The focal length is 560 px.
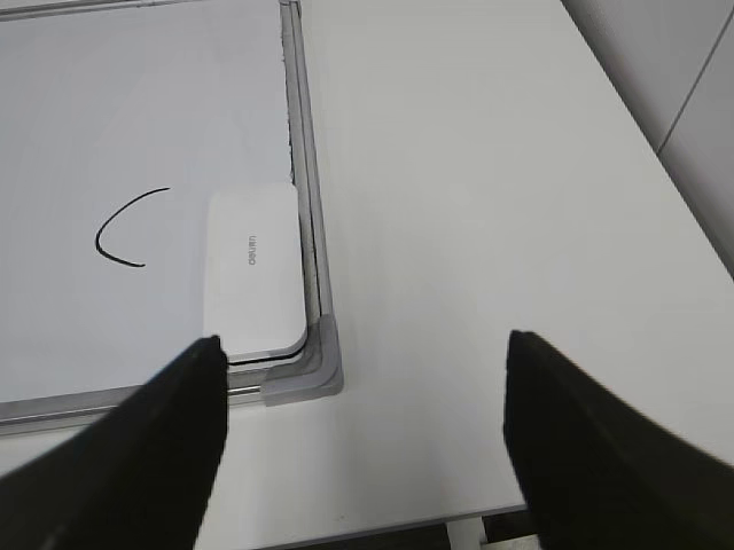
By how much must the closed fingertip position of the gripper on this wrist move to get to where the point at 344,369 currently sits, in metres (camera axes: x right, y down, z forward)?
(-0.014, 0.046, 0.227)

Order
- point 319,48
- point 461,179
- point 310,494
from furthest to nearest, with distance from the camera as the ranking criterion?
point 319,48 → point 461,179 → point 310,494

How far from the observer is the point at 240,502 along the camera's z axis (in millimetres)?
307

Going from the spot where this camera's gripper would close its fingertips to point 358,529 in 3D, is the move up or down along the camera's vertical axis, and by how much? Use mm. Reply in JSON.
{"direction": "down", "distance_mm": 120}

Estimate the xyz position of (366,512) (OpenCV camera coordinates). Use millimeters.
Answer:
(-2, 138, 302)

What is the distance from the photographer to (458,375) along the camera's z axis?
0.344 m

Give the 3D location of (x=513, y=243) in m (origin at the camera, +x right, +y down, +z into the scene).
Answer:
(0.102, -0.008, 0.399)

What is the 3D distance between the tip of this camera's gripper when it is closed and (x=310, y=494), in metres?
0.216

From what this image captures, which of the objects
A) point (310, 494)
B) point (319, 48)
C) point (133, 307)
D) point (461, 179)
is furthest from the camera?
point (319, 48)

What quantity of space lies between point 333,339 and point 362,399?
0.130 ft

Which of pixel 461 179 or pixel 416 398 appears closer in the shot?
pixel 416 398

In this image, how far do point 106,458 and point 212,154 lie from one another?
0.402 meters

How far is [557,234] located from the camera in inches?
15.85

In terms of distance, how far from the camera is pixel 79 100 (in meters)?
0.497

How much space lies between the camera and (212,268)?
13.90 inches

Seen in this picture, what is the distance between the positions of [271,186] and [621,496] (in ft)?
1.143

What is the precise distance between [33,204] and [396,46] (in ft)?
1.110

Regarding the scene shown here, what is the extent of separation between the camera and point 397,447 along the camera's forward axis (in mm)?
320

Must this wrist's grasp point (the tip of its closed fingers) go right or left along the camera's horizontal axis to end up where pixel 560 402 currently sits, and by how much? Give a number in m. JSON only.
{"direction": "right", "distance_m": 0.032}

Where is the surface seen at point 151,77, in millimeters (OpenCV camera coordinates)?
(-197, -160, 513)

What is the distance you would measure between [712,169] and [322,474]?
0.342 meters

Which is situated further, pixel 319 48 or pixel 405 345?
pixel 319 48

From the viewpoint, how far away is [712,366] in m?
0.341

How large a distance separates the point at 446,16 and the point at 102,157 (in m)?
0.347

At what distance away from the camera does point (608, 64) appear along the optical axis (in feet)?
1.725

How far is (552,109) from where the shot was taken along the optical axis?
18.80 inches

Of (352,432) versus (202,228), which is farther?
(202,228)
